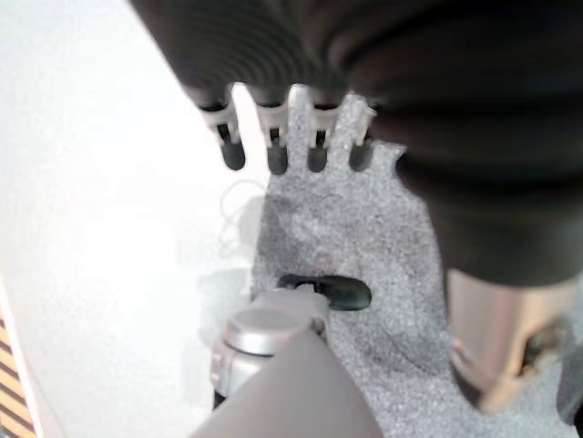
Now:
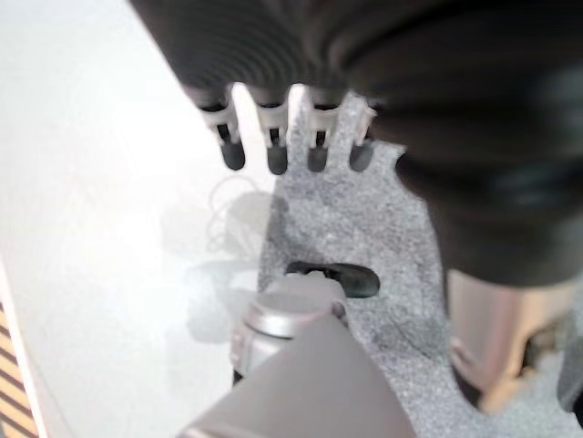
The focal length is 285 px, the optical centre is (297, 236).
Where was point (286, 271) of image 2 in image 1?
[277, 285]
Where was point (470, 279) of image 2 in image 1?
on the gripper
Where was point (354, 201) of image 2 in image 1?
[344, 213]
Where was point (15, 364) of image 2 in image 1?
[16, 379]
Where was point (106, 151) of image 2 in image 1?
[101, 171]
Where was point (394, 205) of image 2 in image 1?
[383, 217]
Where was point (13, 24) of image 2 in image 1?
[12, 51]
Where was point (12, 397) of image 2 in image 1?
[13, 412]
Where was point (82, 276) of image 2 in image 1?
[79, 293]
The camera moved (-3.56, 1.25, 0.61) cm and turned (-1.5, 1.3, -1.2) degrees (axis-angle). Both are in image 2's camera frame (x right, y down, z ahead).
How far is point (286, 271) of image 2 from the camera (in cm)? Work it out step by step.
Same point in image 1: (277, 285)
Lens distortion: small
Without the rotation = (277, 285) rotated by (1.5, -1.3, 1.2) degrees = (270, 277)
Disparity in x = 270 - 286 = -16 px
Pixels from centre = 270 - 297 = -27 px
Depth = (focal length · move right - pixels from centre · move ahead) / disparity = (285 · (-3.56) - (-27) · 0.61) / (-16) = (-1014.6 - (-16.47)) / (-16) = -998.13 / (-16) = 62.4 cm
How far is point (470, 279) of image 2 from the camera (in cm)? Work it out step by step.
Same point in image 1: it moves with the camera, so can't triangulate
Estimated depth ≈ 6.7 cm
